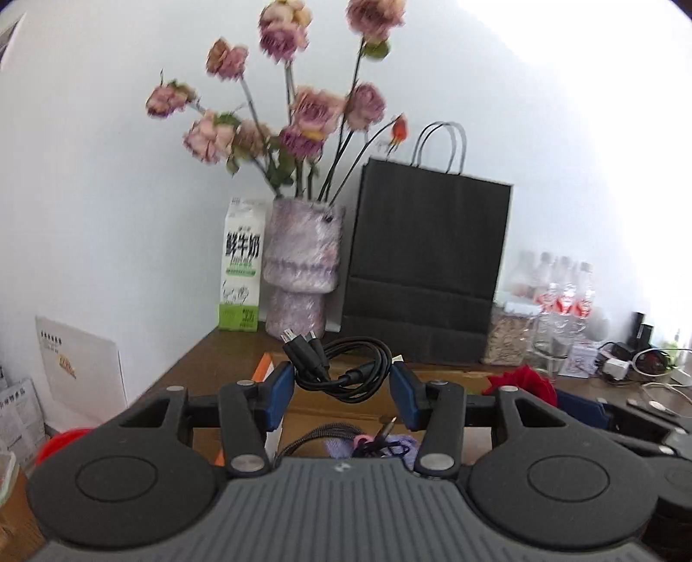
How far back from the lens is pixel (151, 371)?
about 707 millimeters
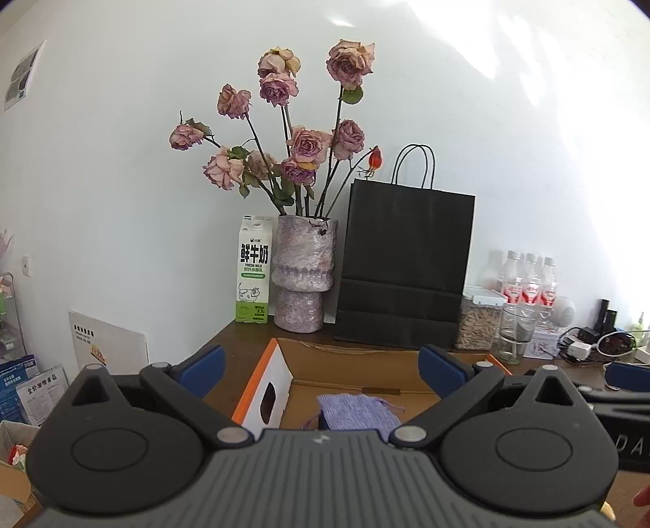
How far back from the lens is pixel (178, 410)?
about 67 millimeters
